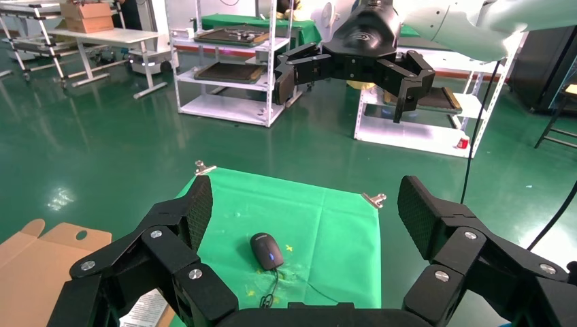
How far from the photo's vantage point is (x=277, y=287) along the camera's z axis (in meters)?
0.60

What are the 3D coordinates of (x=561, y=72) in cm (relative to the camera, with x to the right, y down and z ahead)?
(265.4, -92.1, 286.3)

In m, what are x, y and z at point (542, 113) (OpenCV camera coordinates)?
(2.683, -0.568, 3.104)

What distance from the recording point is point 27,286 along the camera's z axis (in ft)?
1.81

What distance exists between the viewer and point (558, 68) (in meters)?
2.85

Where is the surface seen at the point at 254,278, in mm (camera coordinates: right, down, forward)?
(-72, 233, 616)

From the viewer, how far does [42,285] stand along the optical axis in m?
0.56

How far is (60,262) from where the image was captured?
1.953 feet

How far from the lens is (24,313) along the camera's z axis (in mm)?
511

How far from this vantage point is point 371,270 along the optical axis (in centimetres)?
64.1

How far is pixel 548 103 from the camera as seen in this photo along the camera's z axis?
9.965ft

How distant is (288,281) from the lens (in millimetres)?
612
